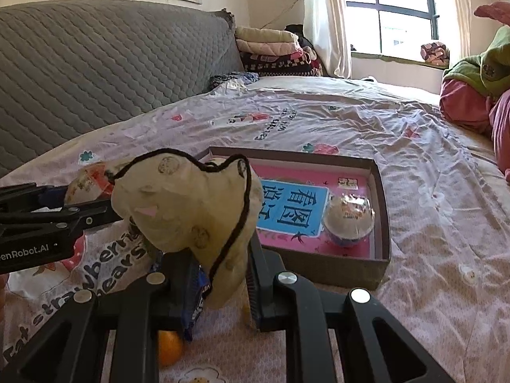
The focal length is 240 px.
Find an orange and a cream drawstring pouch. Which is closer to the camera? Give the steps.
Orange: pixel (170, 347), depth ≈ 13.9 cm
Cream drawstring pouch: pixel (186, 209), depth ≈ 9.0 cm
Comparison: 9.0 < 13.9
Answer: cream drawstring pouch
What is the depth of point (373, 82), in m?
1.32
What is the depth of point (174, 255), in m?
0.09
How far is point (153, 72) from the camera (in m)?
1.04
